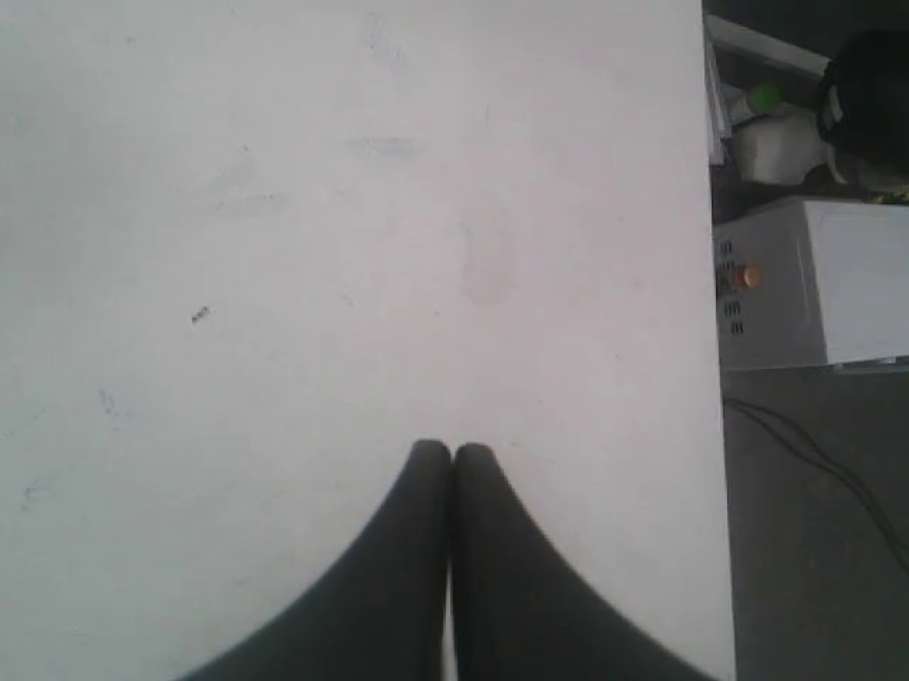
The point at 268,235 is 0 millimetres above the table.
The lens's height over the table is 274 millimetres.
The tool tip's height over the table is 163 millimetres.
